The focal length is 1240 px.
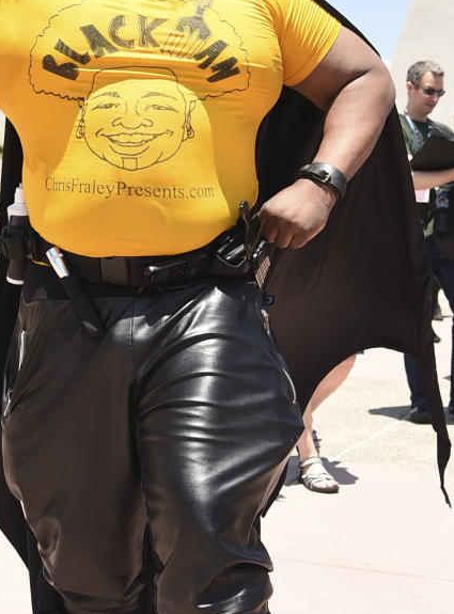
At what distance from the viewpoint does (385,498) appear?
5470 mm

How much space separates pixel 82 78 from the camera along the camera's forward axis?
7.52 feet

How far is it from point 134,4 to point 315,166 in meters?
0.47

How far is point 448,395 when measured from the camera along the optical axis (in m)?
8.81

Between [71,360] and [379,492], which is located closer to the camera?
[71,360]

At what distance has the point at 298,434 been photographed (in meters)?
2.37

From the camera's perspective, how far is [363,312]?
3.14m

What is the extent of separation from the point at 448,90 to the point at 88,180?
128 feet

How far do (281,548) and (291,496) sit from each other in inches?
36.1

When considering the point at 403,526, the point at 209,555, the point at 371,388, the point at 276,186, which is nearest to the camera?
the point at 209,555

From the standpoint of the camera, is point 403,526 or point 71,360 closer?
point 71,360

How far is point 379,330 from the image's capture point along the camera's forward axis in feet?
10.4

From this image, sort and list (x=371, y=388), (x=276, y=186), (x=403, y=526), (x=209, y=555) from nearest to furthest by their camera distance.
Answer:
(x=209, y=555), (x=276, y=186), (x=403, y=526), (x=371, y=388)

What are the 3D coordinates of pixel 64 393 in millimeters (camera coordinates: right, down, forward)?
(-306, 163, 2316)

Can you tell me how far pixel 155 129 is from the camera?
89.9 inches

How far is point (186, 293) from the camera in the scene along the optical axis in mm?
2320

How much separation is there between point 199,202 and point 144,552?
808mm

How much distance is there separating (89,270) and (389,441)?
4782 mm

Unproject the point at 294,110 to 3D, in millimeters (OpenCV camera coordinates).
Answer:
(149, -440, 2790)

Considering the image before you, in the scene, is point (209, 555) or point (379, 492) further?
point (379, 492)

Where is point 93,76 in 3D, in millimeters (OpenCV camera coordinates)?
(-248, -429, 2290)

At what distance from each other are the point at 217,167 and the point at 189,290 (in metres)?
0.24

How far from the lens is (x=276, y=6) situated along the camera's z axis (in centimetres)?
246
